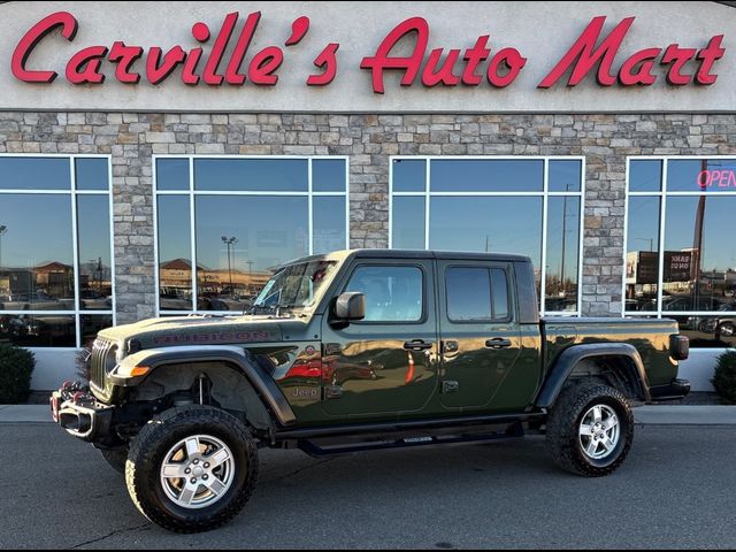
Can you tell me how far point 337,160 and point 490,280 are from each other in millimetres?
4993

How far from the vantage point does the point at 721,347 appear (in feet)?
28.6

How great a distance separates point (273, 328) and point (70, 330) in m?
6.64

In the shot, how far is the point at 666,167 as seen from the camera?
8.62 meters

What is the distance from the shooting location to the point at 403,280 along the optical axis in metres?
4.17

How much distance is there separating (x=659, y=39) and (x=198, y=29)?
762 cm

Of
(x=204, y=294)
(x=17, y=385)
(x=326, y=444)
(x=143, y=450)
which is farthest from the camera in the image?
(x=204, y=294)

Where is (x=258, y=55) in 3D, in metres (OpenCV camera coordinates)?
(-1.80, -3.61, 8.27)

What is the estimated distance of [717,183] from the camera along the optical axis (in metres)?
8.67

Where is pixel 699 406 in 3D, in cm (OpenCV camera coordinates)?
(487, 191, 740)

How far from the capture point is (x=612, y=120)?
28.1 ft

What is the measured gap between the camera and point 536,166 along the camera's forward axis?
8.72m

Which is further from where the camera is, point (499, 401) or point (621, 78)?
point (621, 78)

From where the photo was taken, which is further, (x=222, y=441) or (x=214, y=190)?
(x=214, y=190)

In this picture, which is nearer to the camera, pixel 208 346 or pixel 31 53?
pixel 208 346

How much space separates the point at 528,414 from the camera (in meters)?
4.42

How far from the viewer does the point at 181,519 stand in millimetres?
3346

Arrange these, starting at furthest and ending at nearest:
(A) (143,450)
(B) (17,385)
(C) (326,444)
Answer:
(B) (17,385), (C) (326,444), (A) (143,450)

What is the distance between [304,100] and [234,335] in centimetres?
588

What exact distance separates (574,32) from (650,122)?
198cm

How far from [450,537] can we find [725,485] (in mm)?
2634

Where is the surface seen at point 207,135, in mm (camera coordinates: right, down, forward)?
(-2720, -2388, 8555)

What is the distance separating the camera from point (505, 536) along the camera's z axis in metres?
3.34
